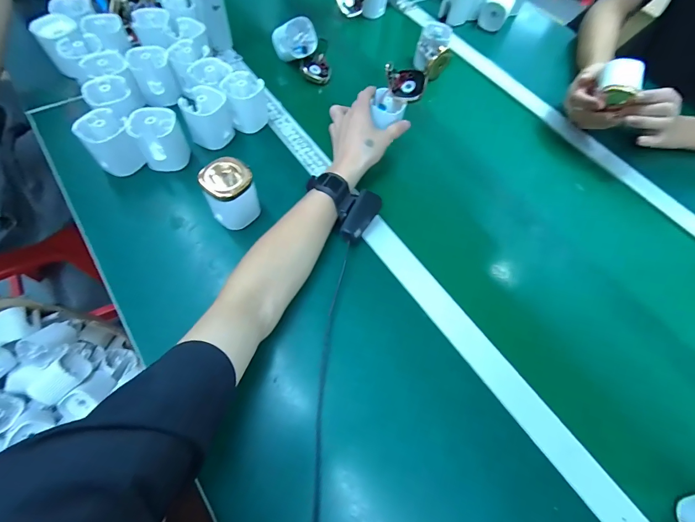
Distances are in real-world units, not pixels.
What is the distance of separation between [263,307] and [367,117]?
1.002 ft

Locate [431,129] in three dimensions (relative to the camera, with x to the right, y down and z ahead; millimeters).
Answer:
(156, -243, 599)

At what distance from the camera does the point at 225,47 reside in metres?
0.59

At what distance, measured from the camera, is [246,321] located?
0.31 metres

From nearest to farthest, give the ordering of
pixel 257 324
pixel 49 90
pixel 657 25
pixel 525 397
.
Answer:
pixel 257 324
pixel 525 397
pixel 49 90
pixel 657 25

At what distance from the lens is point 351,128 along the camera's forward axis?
0.45m

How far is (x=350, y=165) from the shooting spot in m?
0.44

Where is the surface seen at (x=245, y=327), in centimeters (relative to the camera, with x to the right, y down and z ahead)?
(-9.6, 6.2, 30.4)

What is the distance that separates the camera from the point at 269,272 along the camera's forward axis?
33.8 cm

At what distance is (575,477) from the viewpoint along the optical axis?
331 mm

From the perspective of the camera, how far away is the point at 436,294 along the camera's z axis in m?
0.42

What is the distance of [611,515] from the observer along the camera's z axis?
0.32m

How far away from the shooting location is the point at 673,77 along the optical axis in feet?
2.36

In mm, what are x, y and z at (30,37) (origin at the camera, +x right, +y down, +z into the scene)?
(-476, -335, 485)

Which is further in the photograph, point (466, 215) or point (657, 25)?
point (657, 25)

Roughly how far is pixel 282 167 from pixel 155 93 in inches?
8.93

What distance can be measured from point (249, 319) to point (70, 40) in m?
0.50

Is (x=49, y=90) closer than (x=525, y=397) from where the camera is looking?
No

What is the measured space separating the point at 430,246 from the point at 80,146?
536 millimetres

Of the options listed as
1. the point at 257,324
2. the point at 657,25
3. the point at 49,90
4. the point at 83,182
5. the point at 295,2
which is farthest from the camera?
the point at 295,2

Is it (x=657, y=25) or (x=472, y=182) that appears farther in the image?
(x=657, y=25)

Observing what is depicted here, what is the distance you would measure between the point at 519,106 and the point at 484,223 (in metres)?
0.25

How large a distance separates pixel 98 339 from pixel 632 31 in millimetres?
1305
